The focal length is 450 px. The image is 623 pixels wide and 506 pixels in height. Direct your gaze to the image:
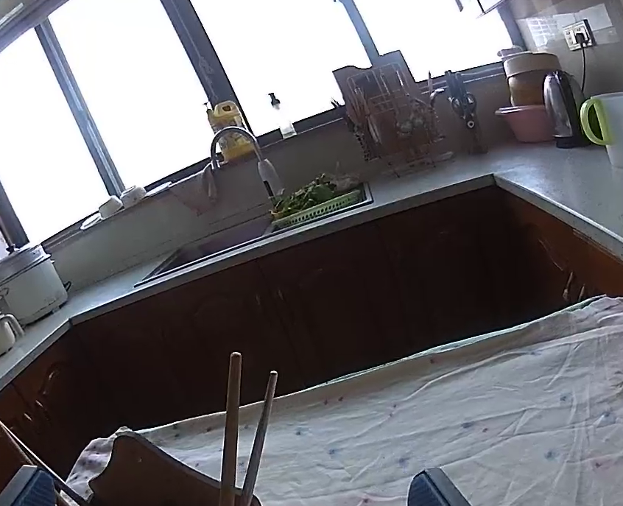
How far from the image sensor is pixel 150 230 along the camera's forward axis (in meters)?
1.867

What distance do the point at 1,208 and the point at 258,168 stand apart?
59.30 inches

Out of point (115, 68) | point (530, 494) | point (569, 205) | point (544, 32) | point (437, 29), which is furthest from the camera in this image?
point (115, 68)

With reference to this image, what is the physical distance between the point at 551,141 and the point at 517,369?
3.789 ft

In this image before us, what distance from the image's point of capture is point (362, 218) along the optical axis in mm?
1222

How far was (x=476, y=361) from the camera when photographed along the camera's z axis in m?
0.489

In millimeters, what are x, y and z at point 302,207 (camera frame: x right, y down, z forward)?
(-26, -142, 1411)

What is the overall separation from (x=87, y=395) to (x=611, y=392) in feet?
4.918

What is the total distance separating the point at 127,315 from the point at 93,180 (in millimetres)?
1001

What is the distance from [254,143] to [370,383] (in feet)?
4.280

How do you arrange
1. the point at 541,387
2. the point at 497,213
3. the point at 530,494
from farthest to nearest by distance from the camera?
the point at 497,213 > the point at 541,387 > the point at 530,494

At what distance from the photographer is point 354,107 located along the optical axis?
4.999ft

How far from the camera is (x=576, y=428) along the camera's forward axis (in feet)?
1.107

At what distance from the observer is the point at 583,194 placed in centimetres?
75.6

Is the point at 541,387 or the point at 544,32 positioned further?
the point at 544,32

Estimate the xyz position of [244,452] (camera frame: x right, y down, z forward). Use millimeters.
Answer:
(-71, 222, 468)

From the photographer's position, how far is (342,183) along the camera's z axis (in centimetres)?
151.0

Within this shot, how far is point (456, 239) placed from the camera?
3.962 ft

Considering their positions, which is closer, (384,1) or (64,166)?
(384,1)

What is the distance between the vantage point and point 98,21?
182.1cm

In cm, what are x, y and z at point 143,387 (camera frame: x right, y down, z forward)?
(-57.7, 46.0, 144.3)

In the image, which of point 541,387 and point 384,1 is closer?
point 541,387

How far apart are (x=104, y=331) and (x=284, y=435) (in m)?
1.127
